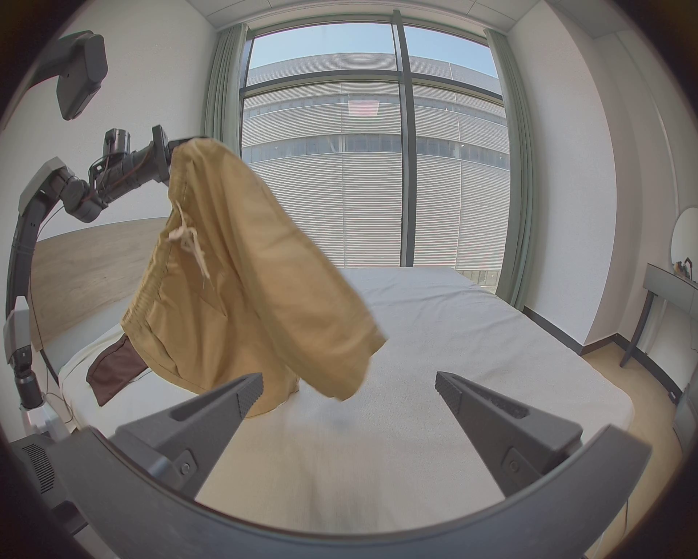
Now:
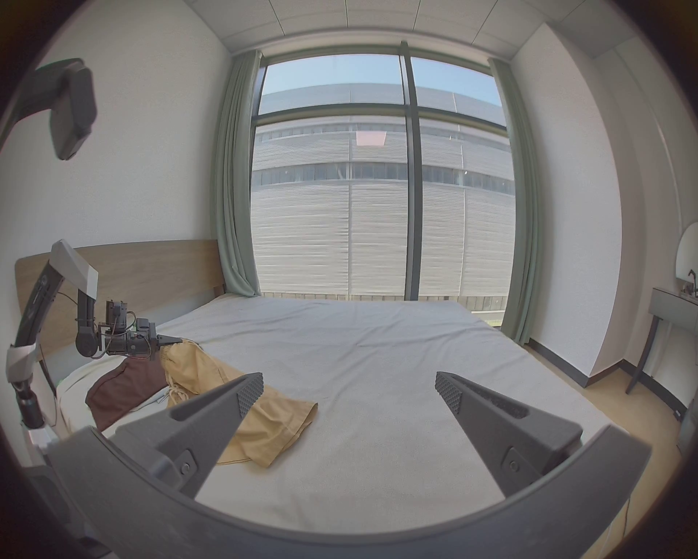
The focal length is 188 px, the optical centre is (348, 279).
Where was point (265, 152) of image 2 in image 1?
[254, 128]
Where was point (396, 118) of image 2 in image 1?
[389, 87]
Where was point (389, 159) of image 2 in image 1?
[383, 131]
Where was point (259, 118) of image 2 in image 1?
[247, 90]
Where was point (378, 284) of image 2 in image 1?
[373, 257]
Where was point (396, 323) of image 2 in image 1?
[391, 292]
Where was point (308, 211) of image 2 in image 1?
[301, 185]
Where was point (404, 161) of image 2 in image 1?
[398, 132]
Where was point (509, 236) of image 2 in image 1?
[504, 211]
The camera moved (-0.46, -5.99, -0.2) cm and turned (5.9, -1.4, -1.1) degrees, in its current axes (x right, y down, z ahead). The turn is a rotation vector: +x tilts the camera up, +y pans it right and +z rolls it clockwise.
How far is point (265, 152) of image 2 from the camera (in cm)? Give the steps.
Match in image 1: (254, 128)
Lens distortion: too large to triangulate
Depth by eye ≈ 141.5 cm
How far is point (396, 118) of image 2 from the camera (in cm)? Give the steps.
Match in image 1: (389, 87)
Lens distortion: too large to triangulate
Depth by eye ≈ 134.1 cm
